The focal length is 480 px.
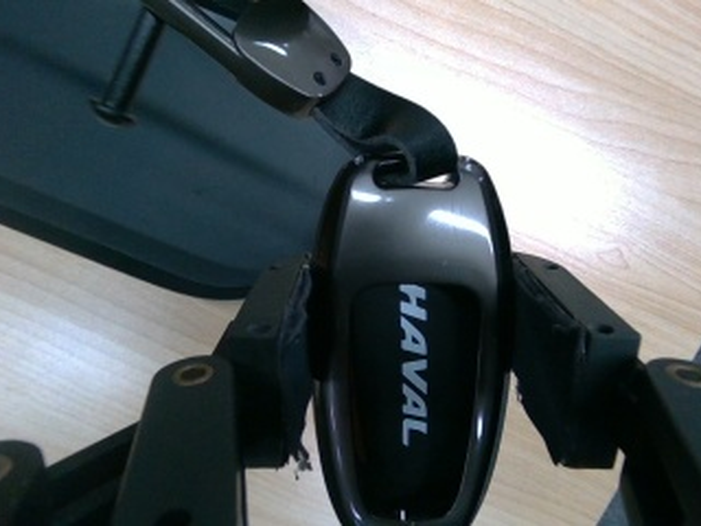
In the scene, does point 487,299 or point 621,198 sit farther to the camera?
point 621,198

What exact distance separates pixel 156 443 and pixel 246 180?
230 millimetres

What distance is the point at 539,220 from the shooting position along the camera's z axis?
10.90 inches

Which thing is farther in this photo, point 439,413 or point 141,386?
point 141,386

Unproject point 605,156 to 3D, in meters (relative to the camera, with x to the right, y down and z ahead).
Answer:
(0.149, -0.062, 0.271)

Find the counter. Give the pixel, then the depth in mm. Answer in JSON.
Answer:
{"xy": [607, 121], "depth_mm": 269}

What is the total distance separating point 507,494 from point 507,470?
17 millimetres

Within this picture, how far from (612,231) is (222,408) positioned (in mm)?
278

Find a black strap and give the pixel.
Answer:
(386, 121)

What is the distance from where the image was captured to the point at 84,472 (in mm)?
63

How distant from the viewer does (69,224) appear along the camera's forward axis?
0.907 feet

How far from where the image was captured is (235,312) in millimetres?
283

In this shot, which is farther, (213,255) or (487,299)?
(213,255)

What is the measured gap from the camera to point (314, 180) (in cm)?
27.3

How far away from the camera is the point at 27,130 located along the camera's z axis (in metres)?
0.269

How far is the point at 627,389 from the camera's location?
0.067 meters

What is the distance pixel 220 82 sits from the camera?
26.5cm

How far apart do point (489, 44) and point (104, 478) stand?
27.3 cm

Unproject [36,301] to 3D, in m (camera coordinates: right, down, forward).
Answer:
(-0.183, 0.022, 0.283)

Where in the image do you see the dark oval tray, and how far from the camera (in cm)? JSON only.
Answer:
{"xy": [38, 132], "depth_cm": 26.9}

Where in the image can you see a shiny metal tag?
(292,44)
